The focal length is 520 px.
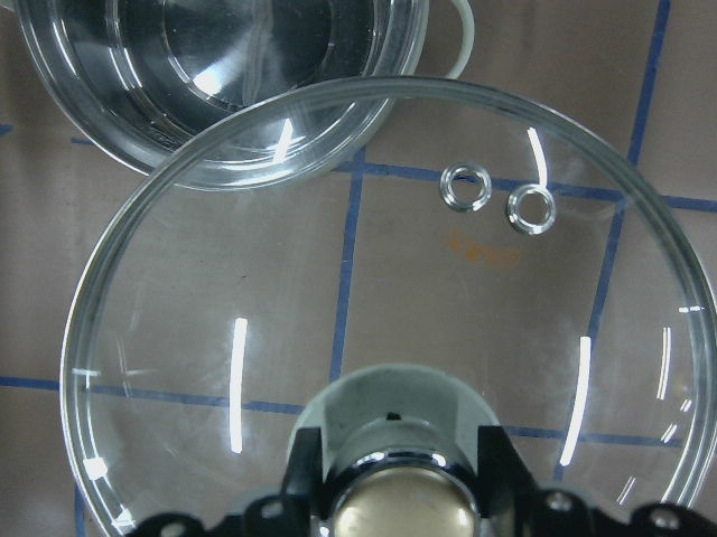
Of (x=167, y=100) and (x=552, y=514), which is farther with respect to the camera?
(x=167, y=100)

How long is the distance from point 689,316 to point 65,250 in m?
0.488

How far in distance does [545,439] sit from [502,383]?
74 millimetres

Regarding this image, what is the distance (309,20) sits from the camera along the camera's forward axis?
39.5 cm

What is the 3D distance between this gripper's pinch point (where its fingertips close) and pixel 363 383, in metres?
0.025

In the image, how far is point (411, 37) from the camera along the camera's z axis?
32.0cm

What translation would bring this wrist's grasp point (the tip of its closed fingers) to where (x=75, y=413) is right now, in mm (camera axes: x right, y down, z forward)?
(-122, -2, 40)

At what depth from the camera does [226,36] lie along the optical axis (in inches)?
15.67

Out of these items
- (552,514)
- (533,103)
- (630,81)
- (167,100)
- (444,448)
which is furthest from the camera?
(630,81)

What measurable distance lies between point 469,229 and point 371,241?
88 mm

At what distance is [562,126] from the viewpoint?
20.1cm

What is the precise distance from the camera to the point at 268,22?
0.395 m

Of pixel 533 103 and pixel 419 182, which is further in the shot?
pixel 419 182

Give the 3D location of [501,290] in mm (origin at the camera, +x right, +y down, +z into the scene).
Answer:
(128, 18, 472)

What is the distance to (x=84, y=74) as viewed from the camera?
0.332 metres

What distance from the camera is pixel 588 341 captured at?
48.1 centimetres

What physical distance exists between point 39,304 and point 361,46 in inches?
14.90

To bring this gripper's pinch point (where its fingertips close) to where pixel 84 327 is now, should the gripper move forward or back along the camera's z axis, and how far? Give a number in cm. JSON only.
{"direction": "forward", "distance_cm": 3.8}

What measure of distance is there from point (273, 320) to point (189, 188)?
140mm

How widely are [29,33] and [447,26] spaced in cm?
29.9

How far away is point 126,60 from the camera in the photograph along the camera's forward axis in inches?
15.03

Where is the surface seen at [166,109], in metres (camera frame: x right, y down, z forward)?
(-0.150, -0.126, 0.404)

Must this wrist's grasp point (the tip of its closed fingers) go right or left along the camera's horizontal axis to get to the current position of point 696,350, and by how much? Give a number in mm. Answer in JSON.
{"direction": "right", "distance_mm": 122}

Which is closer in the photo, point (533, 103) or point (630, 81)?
point (533, 103)

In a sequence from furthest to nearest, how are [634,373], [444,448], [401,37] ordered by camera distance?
[634,373], [401,37], [444,448]

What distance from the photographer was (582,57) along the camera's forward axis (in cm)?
43.4

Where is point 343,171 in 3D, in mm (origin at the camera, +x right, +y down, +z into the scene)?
(-15, -86, 451)
